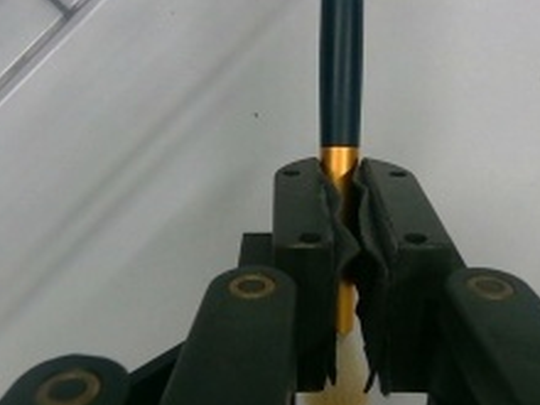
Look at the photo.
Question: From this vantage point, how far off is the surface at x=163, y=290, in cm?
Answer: About 14.0 cm.

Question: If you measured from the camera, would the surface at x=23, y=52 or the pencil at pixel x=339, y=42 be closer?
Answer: The pencil at pixel x=339, y=42.

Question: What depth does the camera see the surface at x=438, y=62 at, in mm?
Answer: About 138 mm.

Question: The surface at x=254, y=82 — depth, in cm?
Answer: About 14.2 cm.

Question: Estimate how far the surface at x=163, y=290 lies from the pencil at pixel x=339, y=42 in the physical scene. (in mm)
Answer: About 80 mm.

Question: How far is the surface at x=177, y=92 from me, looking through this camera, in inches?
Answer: About 5.6 in.

